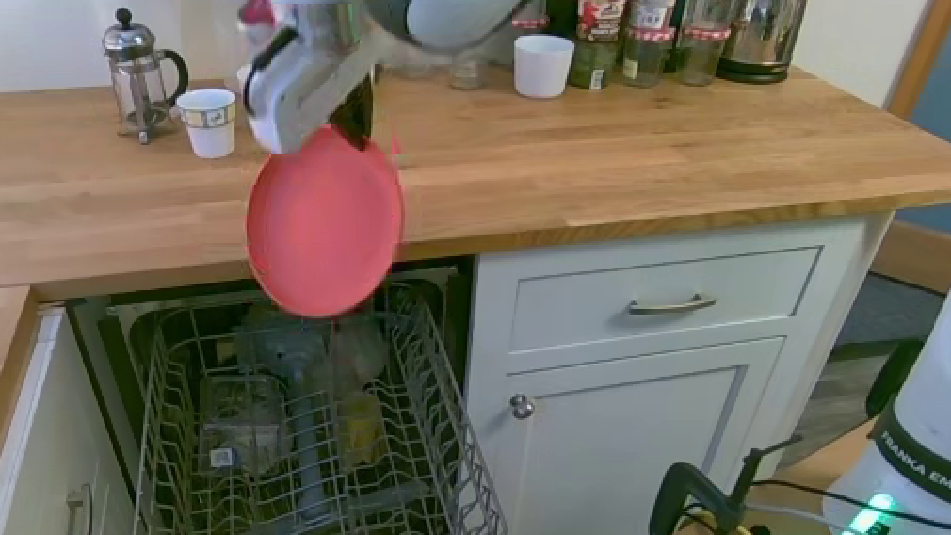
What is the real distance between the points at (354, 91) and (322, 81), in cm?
6.6
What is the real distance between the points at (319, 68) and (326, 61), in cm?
1.0
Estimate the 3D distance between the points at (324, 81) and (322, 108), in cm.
2.5
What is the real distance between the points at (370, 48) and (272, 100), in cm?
12.0
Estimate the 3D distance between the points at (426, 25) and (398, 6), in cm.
2.1
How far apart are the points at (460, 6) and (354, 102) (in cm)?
25.5
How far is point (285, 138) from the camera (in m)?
0.614
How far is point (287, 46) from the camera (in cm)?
57.1
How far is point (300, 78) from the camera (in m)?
0.585
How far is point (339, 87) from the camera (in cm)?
63.8
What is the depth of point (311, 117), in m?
0.629
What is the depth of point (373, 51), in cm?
64.9
